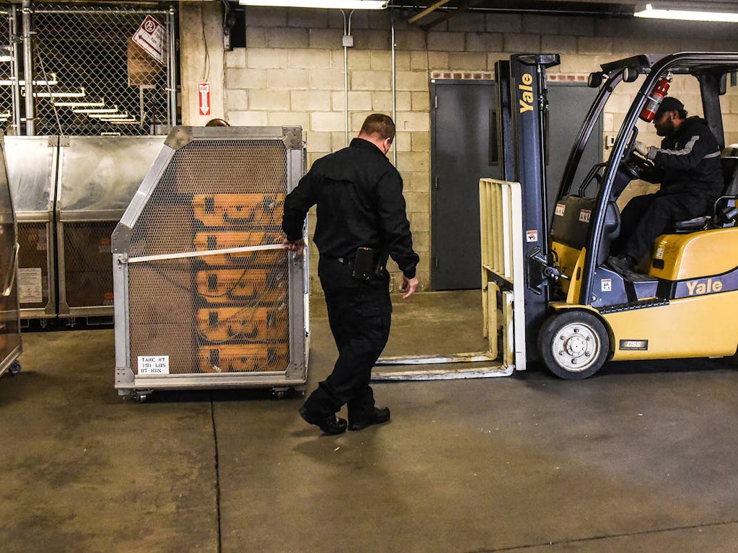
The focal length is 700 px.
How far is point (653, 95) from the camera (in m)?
5.062
